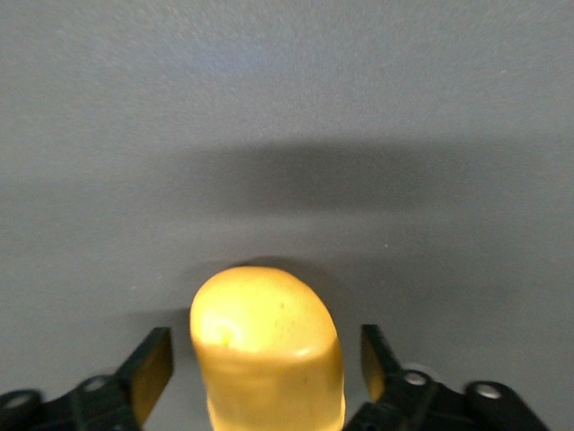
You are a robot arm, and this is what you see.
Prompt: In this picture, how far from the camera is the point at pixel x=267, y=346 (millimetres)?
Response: 121

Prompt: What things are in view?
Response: A rounded yellow object, two black gripper fingers and a grey surface.

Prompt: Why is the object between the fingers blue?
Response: It isn't blue; it's yellow.

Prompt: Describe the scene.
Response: A smooth, rounded yellow object sits between the two black fingers of a gripper, at the bottom of the view. Behind it is a plain grey surface with soft, dark shadows across it.

